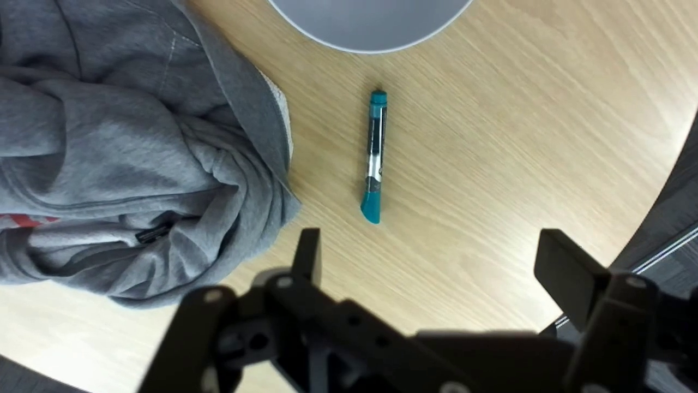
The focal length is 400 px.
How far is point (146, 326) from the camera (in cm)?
51.7
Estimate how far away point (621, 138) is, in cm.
38.2
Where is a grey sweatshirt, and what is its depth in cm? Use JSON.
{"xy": [146, 137], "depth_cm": 30.6}
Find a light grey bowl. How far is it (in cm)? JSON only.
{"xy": [360, 26], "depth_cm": 29.8}
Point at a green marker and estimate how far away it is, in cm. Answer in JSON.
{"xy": [379, 96], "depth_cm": 35.0}
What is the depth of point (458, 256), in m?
0.453
